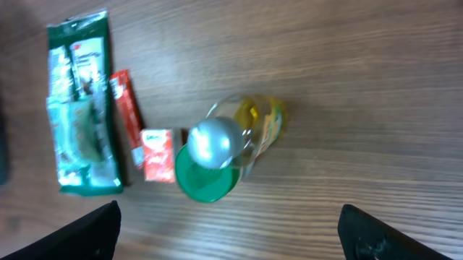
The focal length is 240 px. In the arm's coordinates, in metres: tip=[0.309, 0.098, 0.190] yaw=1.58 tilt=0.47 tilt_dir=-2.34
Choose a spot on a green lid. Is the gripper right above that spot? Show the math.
Green lid: at (206, 183)
Spot straight below the gripper: (286, 141)
Offset right in the image ≈ -0.069 m
Offset up in the image ≈ -0.034 m
Image right, in the arm's axes = (cos(yaw), sin(yaw)) = (cos(1.58), sin(1.58)) = (-0.009, 1.000)
Image up, in the arm's axes = (-sin(yaw), cos(yaw)) = (-1.000, -0.009)
Move = offset right * image right + offset up * image up = -0.069 * (-0.009, 1.000) + (-0.034) * (-1.000, -0.009) = (0.035, -0.069) m
New position = tip + move = (0.309, 0.098) + (0.035, -0.069) = (0.344, 0.029) m
Distance to move = sqrt(0.035^2 + (-0.069)^2) = 0.077 m
Lined up (within 0.02 m)? 0.077 >= 0.02, so no
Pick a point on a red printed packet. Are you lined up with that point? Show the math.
Red printed packet: at (119, 79)
Spot straight below the gripper: (286, 141)
Offset right in the image ≈ -0.252 m
Offset up in the image ≈ 0.081 m
Image right, in the arm's axes = (cos(yaw), sin(yaw)) = (cos(1.58), sin(1.58)) = (-0.009, 1.000)
Image up, in the arm's axes = (-sin(yaw), cos(yaw)) = (-1.000, -0.009)
Move = offset right * image right + offset up * image up = -0.252 * (-0.009, 1.000) + 0.081 * (-1.000, -0.009) = (-0.079, -0.253) m
New position = tip + move = (0.309, 0.098) + (-0.079, -0.253) = (0.230, -0.155) m
Distance to move = sqrt((-0.079)^2 + (-0.253)^2) = 0.265 m
Lined up (within 0.02 m)? 0.265 >= 0.02, so no
